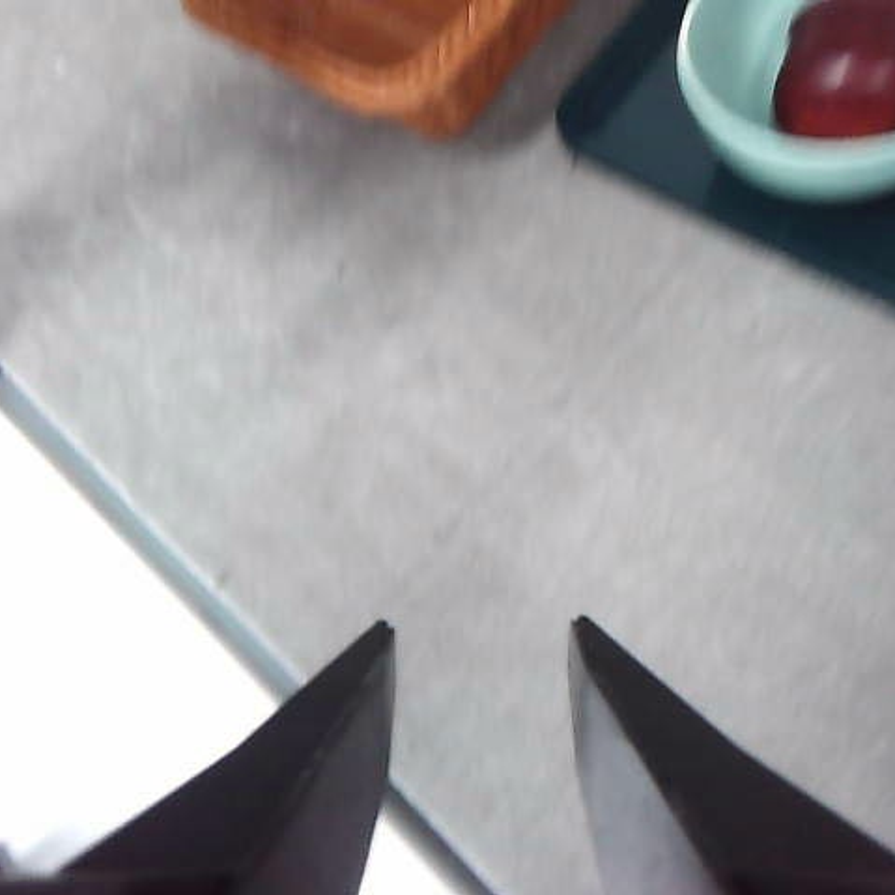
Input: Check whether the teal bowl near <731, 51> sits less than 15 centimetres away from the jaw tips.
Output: no
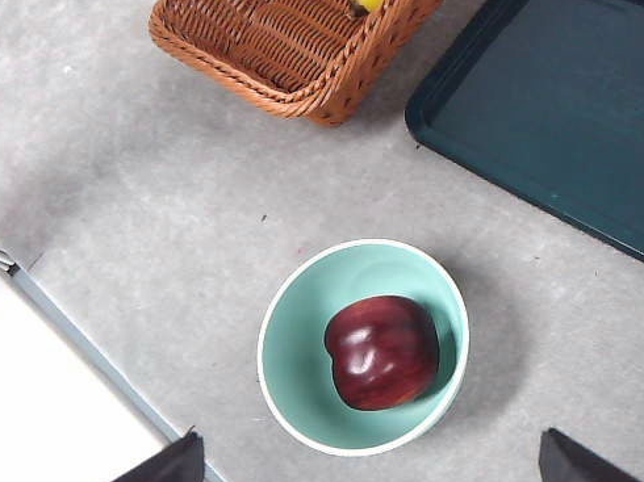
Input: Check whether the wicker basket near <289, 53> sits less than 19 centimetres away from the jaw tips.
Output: no
